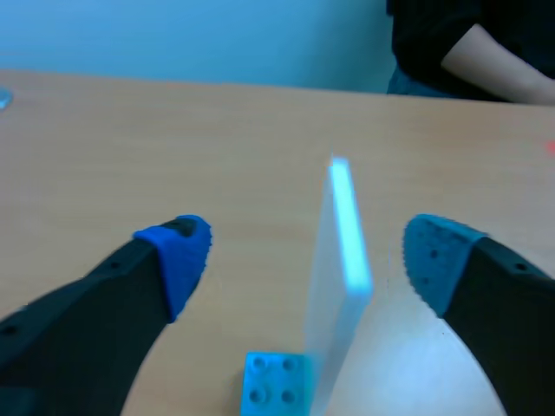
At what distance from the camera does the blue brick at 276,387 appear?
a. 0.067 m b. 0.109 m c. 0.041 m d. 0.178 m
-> d
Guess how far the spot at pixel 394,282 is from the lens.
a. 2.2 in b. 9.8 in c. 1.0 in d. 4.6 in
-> b
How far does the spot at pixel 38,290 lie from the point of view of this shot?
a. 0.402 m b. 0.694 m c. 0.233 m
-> c
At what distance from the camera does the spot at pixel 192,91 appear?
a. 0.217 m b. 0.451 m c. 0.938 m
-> b
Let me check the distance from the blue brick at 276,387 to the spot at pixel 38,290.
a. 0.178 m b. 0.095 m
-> a
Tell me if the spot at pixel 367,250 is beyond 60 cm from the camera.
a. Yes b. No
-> b
